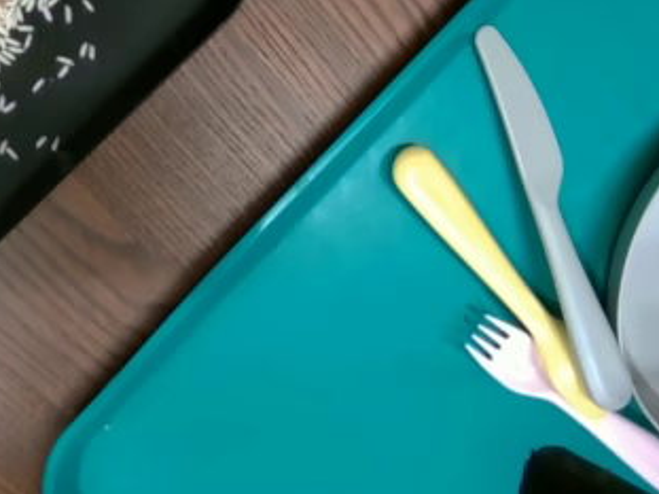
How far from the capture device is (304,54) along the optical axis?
0.948 ft

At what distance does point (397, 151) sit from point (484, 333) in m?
0.095

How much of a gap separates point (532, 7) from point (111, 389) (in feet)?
0.790

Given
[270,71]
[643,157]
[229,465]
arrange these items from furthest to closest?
[643,157] → [229,465] → [270,71]

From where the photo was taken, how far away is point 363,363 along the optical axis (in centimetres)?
32.6

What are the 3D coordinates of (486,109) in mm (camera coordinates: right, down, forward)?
(66, -60, 314)

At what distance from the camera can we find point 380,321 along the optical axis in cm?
32.4

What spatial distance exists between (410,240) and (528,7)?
0.361ft

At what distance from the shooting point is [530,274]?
1.112 ft

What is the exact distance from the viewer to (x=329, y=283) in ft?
1.025

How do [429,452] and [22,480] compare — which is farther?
[429,452]

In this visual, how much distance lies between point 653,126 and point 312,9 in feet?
0.539

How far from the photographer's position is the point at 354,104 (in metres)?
0.300

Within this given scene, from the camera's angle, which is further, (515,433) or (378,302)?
(515,433)

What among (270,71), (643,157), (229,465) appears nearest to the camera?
(270,71)

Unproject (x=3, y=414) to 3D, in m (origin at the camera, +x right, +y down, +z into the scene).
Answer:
(-0.144, 0.075, 0.286)

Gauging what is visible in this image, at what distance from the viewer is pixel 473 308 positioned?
335 millimetres

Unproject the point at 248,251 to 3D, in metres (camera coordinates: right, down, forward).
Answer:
(-0.034, 0.002, 0.290)

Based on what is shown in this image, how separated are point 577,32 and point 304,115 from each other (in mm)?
123

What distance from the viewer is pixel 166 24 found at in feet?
0.882

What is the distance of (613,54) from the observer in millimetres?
325

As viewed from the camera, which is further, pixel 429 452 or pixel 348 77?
pixel 429 452

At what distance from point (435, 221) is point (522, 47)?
0.271 ft
